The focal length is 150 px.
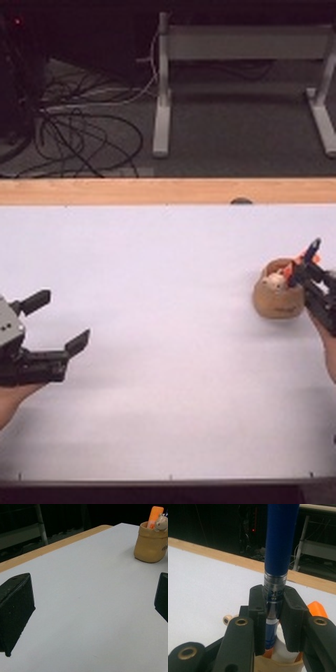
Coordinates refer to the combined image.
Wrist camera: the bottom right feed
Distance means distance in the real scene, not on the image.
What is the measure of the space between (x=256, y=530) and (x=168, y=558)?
174.7 centimetres

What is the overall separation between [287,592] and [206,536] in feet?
5.006

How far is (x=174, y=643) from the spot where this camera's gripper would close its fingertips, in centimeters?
18.1

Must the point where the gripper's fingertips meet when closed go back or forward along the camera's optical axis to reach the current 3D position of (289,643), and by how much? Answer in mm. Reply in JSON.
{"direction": "back", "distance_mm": 36}

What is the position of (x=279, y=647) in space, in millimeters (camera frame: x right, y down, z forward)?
(20, 44, 112)

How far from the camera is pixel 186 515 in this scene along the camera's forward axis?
123.7 cm

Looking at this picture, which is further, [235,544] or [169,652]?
[235,544]

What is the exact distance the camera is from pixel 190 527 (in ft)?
4.259

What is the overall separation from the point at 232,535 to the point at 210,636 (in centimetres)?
143.3

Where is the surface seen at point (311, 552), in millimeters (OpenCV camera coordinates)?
(648, -395, 1651)

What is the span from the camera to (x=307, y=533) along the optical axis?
63.24 inches

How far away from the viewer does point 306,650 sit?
0.071 metres

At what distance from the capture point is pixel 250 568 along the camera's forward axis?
452 mm

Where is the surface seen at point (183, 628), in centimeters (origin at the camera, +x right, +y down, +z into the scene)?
(-10.9, 6.4, 24.4)

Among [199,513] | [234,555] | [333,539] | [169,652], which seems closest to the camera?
[169,652]

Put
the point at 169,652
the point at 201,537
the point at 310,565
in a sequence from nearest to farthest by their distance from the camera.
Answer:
the point at 169,652 < the point at 201,537 < the point at 310,565

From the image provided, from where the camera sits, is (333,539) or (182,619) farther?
(333,539)

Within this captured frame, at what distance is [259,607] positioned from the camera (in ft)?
0.213

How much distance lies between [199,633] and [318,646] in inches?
8.51

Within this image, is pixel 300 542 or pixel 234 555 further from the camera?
pixel 300 542

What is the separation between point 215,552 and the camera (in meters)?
0.540

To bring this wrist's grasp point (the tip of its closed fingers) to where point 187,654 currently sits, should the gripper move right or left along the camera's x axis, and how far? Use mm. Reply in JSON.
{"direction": "left", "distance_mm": 34}

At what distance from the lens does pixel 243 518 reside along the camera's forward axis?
1.769 metres

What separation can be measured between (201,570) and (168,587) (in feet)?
0.306

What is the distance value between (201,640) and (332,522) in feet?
6.145

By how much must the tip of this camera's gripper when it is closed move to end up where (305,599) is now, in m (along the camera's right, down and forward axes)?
(0.104, 0.018, 0.212)

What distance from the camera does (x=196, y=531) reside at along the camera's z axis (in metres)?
1.357
